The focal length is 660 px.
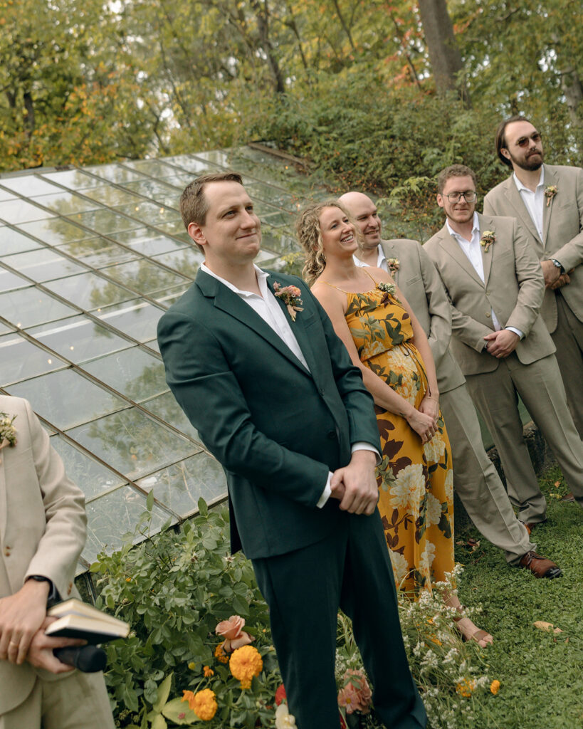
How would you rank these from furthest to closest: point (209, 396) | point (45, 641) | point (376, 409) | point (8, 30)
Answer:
point (8, 30) → point (376, 409) → point (209, 396) → point (45, 641)

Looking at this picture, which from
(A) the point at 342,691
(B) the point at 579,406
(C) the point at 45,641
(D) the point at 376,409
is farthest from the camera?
(B) the point at 579,406

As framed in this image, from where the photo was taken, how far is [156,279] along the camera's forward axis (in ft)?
19.1

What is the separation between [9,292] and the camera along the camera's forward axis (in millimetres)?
5301

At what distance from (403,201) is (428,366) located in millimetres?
4908

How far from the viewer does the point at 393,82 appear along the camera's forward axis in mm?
13930

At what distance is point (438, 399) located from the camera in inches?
130

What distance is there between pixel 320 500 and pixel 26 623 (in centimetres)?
91

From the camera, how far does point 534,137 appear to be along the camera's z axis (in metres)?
4.49

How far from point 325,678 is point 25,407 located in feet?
4.38

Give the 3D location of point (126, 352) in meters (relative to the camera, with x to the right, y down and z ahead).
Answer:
(-1.19, -0.08, 4.75)

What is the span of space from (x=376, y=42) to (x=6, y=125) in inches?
381

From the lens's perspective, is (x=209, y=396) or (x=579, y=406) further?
(x=579, y=406)

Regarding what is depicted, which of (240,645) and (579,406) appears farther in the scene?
(579,406)

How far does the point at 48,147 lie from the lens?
17.3 m

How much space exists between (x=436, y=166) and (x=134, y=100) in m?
12.5

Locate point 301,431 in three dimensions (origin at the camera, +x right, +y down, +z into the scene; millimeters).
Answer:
(34, 227, 2227)

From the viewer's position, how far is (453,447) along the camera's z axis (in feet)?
12.1

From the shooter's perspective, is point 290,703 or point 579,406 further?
point 579,406

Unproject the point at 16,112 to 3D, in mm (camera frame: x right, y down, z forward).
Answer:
(-7274, -6663, 17438)

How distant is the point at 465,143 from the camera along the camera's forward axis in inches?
334

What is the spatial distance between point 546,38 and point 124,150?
1173cm

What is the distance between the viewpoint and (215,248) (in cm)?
234
